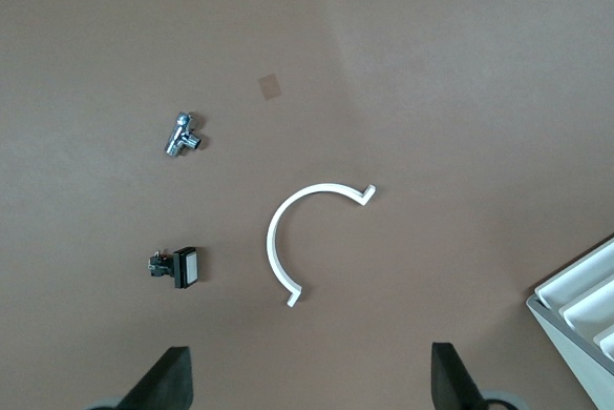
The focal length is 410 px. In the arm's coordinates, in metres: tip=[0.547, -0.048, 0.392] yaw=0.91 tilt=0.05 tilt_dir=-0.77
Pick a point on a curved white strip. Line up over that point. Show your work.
Curved white strip: at (358, 197)
Where the gripper would land: (333, 204)
Gap right in the image ≈ 0.033 m
Gap up in the image ≈ 0.011 m
Image right, in the arm's axes = (cos(yaw), sin(yaw)) = (cos(0.91), sin(0.91)) = (0.614, 0.790)
Image up, in the arm's axes = (-sin(yaw), cos(yaw)) = (-0.790, 0.614)
Move = gap right · image right + gap up · image up = 0.033 · (0.614, 0.790) + 0.011 · (-0.790, 0.614) = (0.012, 0.033) m
Target = tip + move = (0.547, -0.048) + (0.012, 0.033) = (0.559, -0.015) m
Length of the move = √(0.012² + 0.033²) = 0.035 m
Lined up to begin with (within 0.02 m)? 0.035 ≥ 0.02, so no
